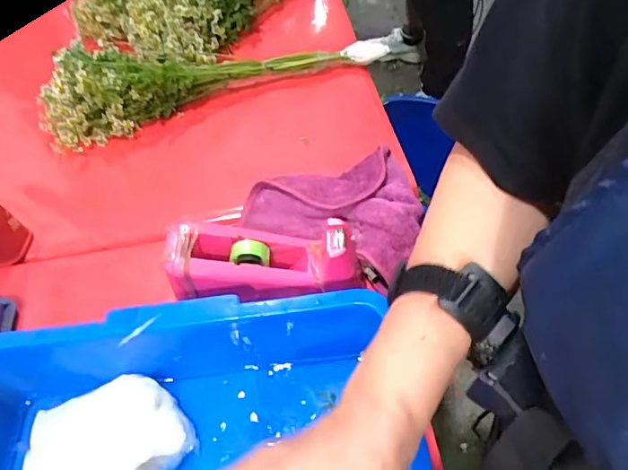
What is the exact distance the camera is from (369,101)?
89.3 cm

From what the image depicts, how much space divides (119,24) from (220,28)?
0.624ft

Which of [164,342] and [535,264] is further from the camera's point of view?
[164,342]

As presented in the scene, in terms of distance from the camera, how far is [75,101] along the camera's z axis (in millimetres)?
763

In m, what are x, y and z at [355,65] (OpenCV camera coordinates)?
(0.072, -0.293, 0.881)

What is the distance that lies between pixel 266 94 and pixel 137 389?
1.798 feet

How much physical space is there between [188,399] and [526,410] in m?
0.33

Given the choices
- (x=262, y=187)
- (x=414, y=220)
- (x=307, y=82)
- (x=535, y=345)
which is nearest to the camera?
(x=535, y=345)

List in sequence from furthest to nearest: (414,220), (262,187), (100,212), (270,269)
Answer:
1. (100,212)
2. (262,187)
3. (414,220)
4. (270,269)

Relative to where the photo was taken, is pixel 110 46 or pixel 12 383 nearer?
pixel 12 383

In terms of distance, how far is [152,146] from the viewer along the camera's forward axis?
0.79 metres

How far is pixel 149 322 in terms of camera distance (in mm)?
441

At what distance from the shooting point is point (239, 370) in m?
0.52

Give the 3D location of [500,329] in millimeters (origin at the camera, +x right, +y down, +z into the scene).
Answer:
(116, 59, 318)

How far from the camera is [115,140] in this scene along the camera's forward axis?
2.609 feet

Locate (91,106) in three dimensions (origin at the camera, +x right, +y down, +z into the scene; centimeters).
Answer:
(-33.7, -19.4, 76.9)

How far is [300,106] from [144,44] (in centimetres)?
28.8

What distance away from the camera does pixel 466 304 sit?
29.9 centimetres

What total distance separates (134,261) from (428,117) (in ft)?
3.50

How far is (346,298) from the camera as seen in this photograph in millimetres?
442

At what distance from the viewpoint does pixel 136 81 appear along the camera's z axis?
2.516ft

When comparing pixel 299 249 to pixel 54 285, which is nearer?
pixel 299 249

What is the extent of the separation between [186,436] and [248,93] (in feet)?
1.89
